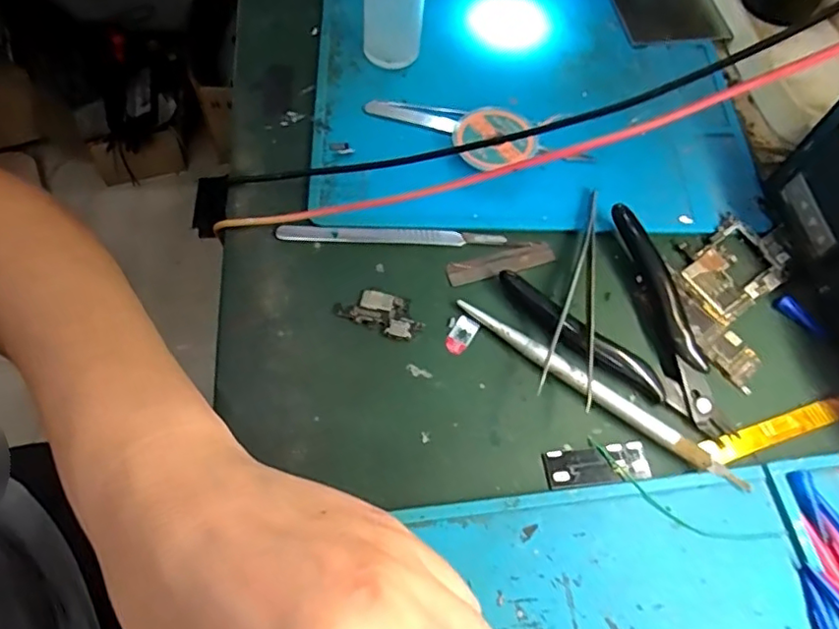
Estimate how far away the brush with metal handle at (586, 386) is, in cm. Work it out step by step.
Edge pixels: (456, 302), (749, 489)
Physical size parallel to the image plane ≈ 15.7 cm
Size in the image = sqrt((749 - 456)^2 + (489 - 302)^2) = 348 px
Focal length ≈ 590 px
Depth = focal length * physical size / size in the image = 590 * 15.7 / 348 = 26.6 cm
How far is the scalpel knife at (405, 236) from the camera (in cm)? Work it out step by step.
Edge pixels: (274, 233), (508, 240)
Physical size parallel to the image plane ≈ 12.3 cm
Size in the image = sqrt((508 - 274)^2 + (240 - 233)^2) = 234 px
Depth = focal length * physical size / size in the image = 590 * 12.3 / 234 = 31.0 cm
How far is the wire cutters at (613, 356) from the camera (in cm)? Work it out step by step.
Edge pixels: (499, 275), (728, 431)
Physical size parallel to the image plane ≈ 13.3 cm
Size in the image = sqrt((728 - 499)^2 + (431 - 275)^2) = 277 px
Depth = focal length * physical size / size in the image = 590 * 13.3 / 277 = 28.3 cm
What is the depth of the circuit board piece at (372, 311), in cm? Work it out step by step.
Edge pixels: (334, 304), (412, 336)
Physical size parallel to the image plane ≈ 4.1 cm
Size in the image = sqrt((412 - 334)^2 + (336 - 304)^2) = 84 px
Depth = focal length * physical size / size in the image = 590 * 4.1 / 84 = 28.8 cm
